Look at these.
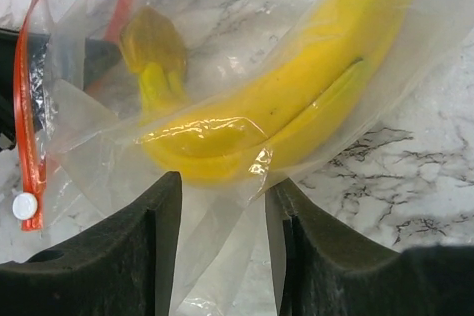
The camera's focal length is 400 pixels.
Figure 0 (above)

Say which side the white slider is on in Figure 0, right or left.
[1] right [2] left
2
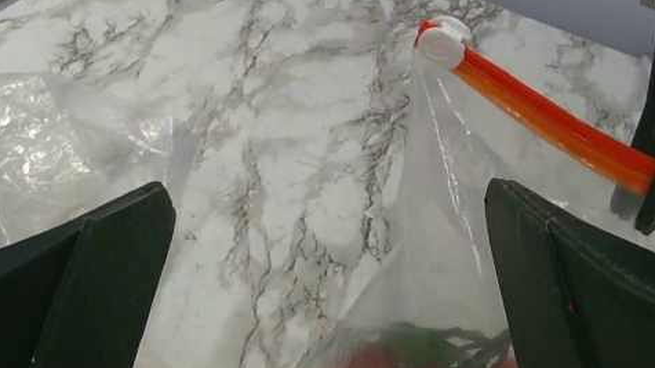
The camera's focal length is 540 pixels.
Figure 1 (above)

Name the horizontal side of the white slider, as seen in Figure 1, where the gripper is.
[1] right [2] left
2
